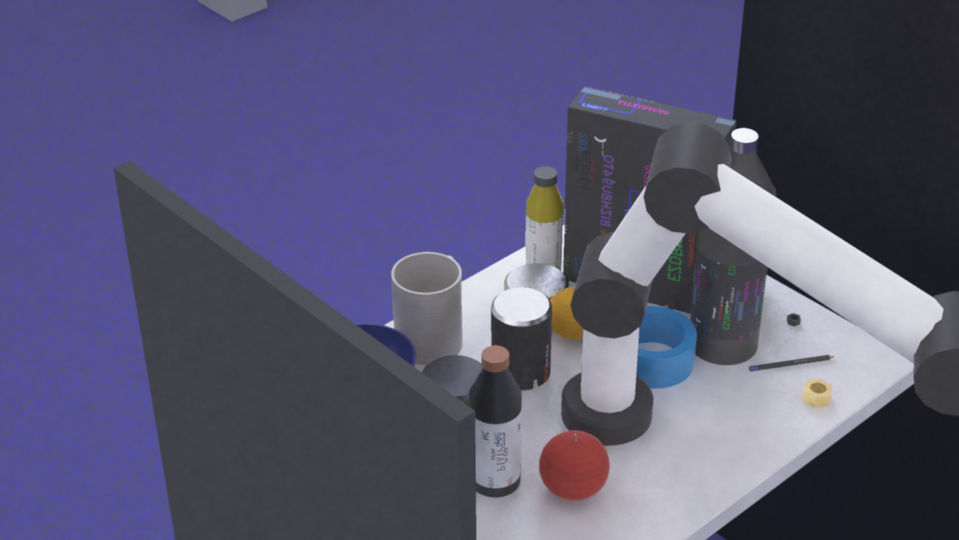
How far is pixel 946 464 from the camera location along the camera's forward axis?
248.2cm

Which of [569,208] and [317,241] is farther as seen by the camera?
[317,241]

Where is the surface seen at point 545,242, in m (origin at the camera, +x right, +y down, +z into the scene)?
(0.087, -0.036, 2.179)

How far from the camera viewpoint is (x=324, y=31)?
4.504 m

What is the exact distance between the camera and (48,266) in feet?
11.987

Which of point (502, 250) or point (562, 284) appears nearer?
point (562, 284)

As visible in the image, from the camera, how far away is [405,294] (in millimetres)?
2017

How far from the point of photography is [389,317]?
11.486 ft

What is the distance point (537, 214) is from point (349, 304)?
4.711 ft

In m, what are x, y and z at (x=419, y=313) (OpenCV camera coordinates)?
(-0.074, 0.054, 2.027)

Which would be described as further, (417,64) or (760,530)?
(417,64)

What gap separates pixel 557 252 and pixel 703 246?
0.265 m

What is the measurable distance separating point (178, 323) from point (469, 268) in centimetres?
188.9

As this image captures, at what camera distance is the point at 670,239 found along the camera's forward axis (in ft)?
5.873

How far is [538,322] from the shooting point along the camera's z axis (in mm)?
1972

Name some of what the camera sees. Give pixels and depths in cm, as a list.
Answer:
- nut (817, 393): 202.8 cm
- bottle (545, 220): 215.7 cm

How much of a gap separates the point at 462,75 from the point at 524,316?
2404mm

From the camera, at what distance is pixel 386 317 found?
11.487 feet
